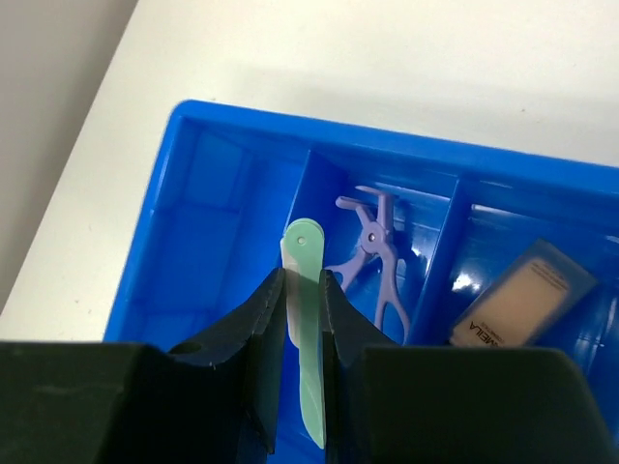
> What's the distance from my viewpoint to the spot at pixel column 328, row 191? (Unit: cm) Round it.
~24cm
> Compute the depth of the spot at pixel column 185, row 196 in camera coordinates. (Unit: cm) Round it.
~25cm
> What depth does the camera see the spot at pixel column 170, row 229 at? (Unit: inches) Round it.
~10in
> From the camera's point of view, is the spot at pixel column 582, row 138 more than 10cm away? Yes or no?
yes
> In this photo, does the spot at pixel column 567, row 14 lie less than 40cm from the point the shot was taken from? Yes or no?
yes
